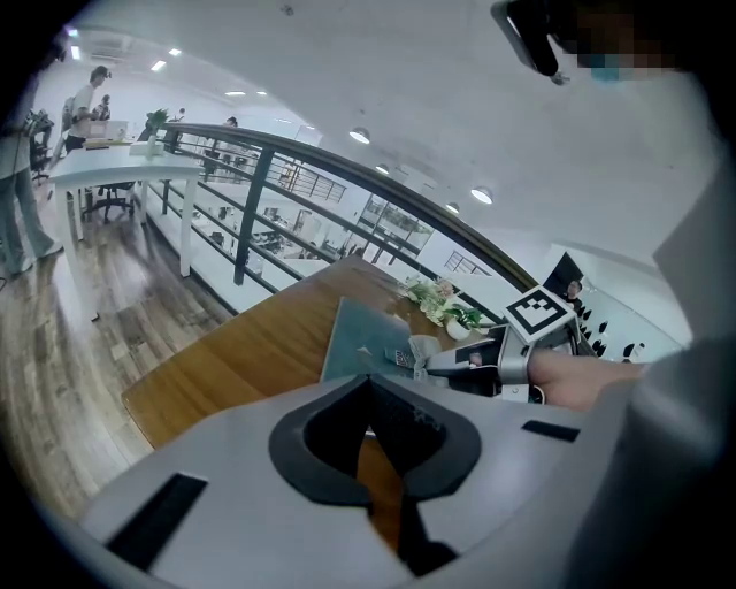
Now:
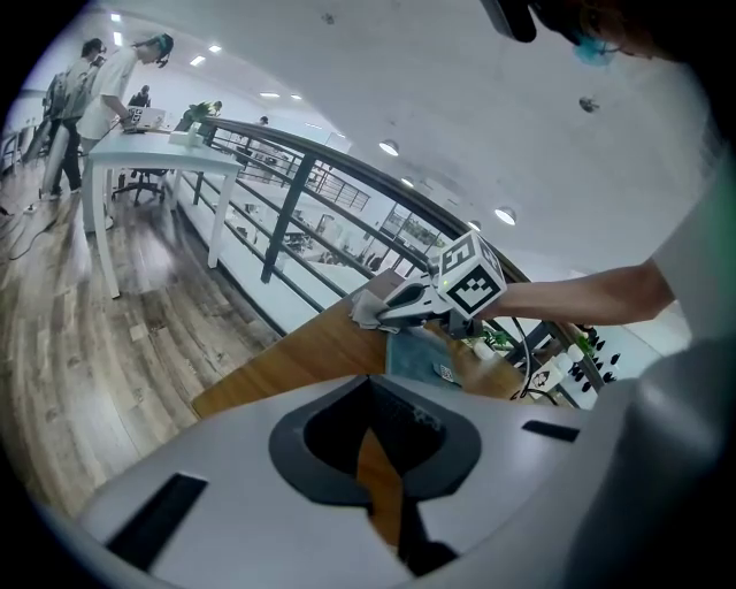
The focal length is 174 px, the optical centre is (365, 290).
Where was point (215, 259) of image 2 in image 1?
[187, 267]
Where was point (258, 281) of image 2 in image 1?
[231, 284]
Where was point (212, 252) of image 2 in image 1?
[183, 260]
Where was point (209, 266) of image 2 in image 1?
[182, 275]
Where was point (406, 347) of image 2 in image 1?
[353, 332]
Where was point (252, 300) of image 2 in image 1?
[227, 304]
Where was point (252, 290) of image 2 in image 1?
[226, 294]
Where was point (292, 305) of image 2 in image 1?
hidden
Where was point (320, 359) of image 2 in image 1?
[245, 351]
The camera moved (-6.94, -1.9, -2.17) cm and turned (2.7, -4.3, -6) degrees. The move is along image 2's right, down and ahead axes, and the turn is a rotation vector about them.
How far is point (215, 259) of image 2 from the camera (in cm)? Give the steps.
In image 1: (187, 267)
Lens distortion: too large to triangulate
Depth by eye: about 100.4 cm
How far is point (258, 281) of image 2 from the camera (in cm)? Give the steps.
In image 1: (231, 284)
Lens distortion: too large to triangulate
Depth by eye: about 107.7 cm
